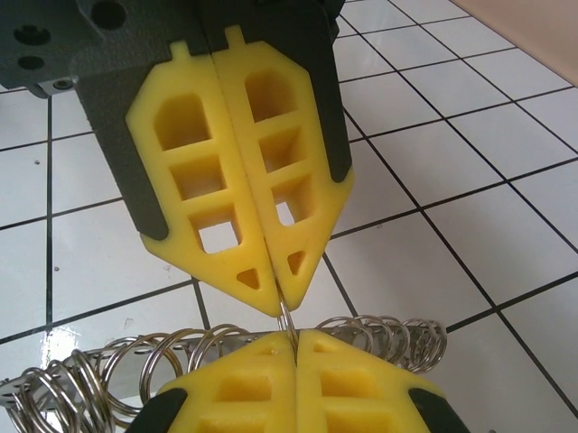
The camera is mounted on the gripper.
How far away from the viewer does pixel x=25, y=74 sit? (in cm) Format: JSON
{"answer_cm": 8.8}
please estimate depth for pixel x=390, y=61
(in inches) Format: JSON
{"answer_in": 18.2}
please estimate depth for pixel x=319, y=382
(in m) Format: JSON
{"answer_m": 0.066}
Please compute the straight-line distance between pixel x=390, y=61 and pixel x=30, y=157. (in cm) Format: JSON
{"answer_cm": 42.5}
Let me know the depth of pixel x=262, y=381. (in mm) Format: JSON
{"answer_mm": 71}
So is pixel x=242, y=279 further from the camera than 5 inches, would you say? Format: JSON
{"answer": false}
